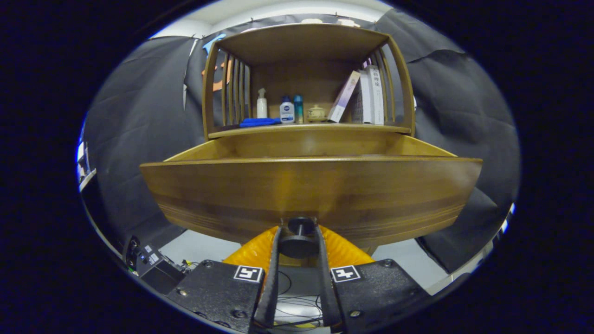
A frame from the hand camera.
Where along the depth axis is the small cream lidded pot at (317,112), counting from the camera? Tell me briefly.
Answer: Depth: 545 millimetres.
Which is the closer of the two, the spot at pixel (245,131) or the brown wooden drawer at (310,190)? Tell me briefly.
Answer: The brown wooden drawer at (310,190) is in front.
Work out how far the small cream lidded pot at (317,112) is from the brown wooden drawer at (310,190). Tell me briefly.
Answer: roughly 505 millimetres
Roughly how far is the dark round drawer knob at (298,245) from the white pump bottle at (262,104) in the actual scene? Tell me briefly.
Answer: About 629 millimetres apart.
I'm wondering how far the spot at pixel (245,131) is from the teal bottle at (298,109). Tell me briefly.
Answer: About 352 millimetres.
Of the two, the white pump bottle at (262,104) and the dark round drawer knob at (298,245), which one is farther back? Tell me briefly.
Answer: My answer is the white pump bottle.
